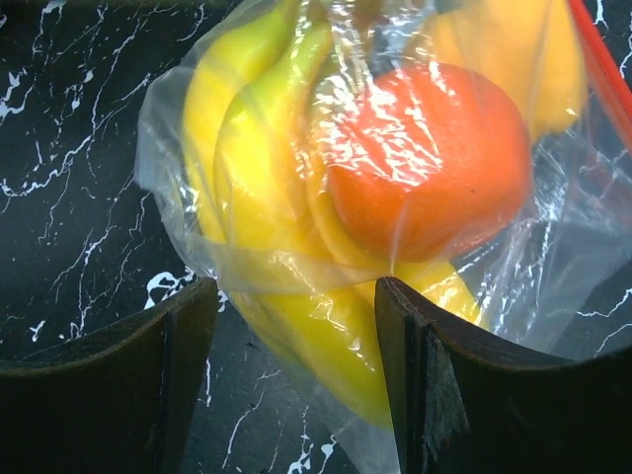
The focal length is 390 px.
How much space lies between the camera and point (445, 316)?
0.10 meters

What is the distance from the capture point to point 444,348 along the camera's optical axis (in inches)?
3.05

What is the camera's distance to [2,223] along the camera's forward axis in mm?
279

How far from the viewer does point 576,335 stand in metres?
0.22

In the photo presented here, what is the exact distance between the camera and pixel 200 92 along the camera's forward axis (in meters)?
0.16

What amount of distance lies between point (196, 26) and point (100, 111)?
0.300ft

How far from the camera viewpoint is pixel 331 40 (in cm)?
15.1

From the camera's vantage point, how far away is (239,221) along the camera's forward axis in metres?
0.15

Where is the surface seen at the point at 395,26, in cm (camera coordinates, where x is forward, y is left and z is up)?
(15.5, -3.2, 8.6)

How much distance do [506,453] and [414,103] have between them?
0.12 metres

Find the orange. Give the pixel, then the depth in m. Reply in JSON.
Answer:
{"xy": [430, 163], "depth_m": 0.147}

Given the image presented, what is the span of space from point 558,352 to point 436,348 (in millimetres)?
182

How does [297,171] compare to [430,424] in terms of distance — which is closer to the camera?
[430,424]

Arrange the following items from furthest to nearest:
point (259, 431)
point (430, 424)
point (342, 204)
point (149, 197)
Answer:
point (149, 197), point (259, 431), point (342, 204), point (430, 424)

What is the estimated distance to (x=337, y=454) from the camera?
231mm

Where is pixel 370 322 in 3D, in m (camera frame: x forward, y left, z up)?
(0.145, -0.020, -0.031)

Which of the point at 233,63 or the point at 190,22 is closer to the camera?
the point at 233,63

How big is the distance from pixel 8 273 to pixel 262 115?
0.25 metres
